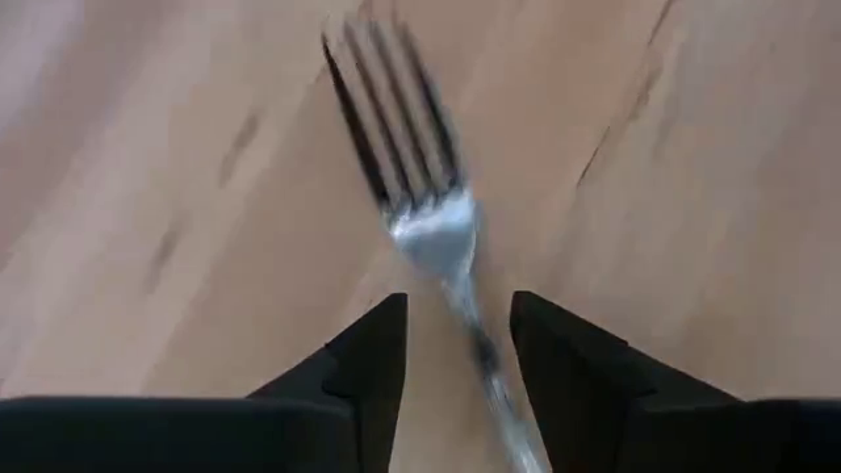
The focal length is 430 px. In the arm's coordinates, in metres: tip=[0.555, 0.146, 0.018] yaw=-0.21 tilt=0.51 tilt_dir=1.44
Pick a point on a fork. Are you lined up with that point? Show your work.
Fork: at (427, 209)
Where the gripper would land: (461, 314)
Offset right in the image ≈ -0.009 m
Offset up in the image ≈ 0.030 m
Image right, in the arm's axes = (cos(yaw), sin(yaw)) = (cos(-0.21), sin(-0.21)) = (0.978, -0.208)
Image up, in the arm's axes = (-sin(yaw), cos(yaw)) = (0.208, 0.978)
Move = offset right · image right + offset up · image up = -0.009 · (0.978, -0.208) + 0.030 · (0.208, 0.978) = (-0.003, 0.031) m
Target = tip + move = (0.555, 0.146) + (-0.003, 0.031) = (0.552, 0.177) m
Distance to move = √((-0.003)² + 0.031²) = 0.031 m
Lined up (within 0.02 m)? 0.031 ≥ 0.02, so no
